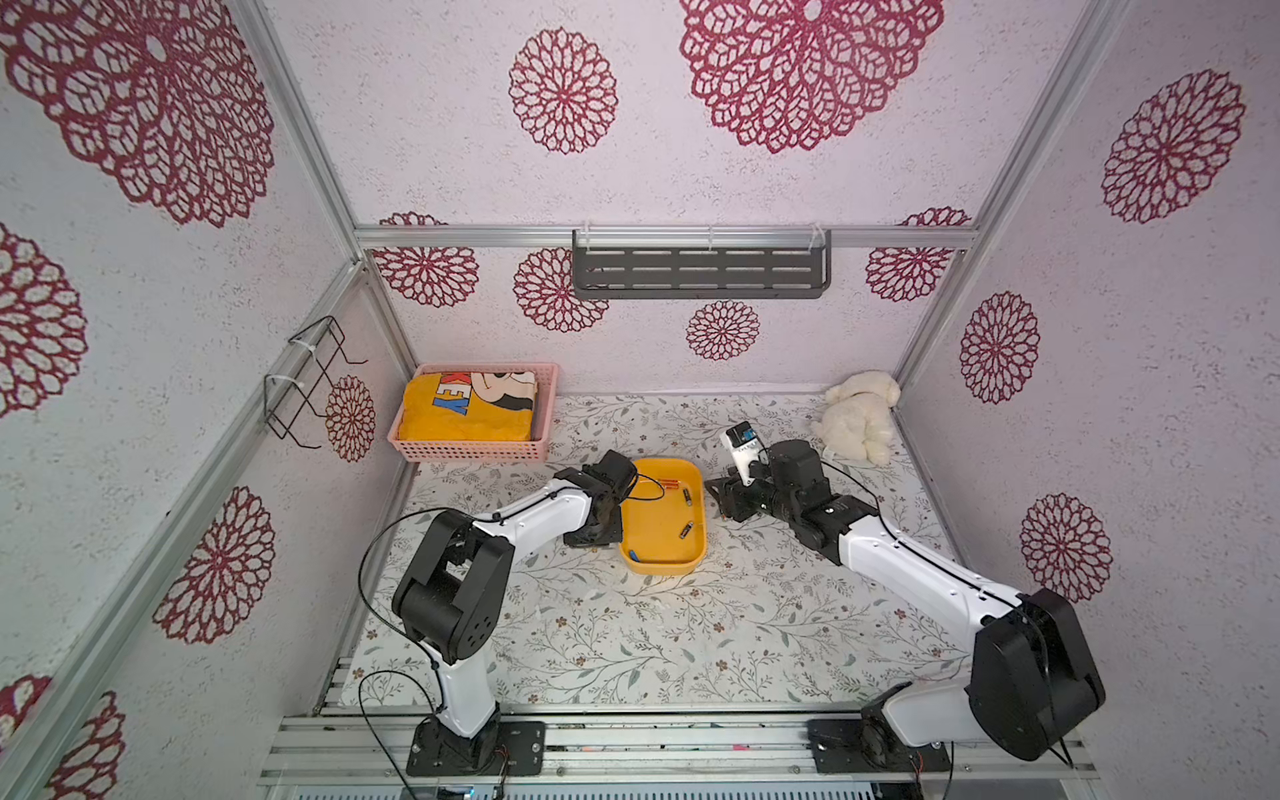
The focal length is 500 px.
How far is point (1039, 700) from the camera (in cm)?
42.1
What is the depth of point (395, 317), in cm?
108.4
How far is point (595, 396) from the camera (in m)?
1.252
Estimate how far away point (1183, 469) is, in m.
0.620
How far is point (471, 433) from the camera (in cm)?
106.2
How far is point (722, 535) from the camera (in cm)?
99.6
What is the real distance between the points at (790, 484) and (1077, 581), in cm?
51.2
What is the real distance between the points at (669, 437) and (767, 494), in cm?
45.7
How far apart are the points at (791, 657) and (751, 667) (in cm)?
7.3
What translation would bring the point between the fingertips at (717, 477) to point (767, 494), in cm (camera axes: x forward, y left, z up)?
-13.5, -5.3, -1.5
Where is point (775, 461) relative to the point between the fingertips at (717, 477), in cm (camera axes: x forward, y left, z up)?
-18.9, -5.0, 3.5
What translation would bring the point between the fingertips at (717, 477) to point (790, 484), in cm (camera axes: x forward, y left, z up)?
-19.0, -6.9, 0.4
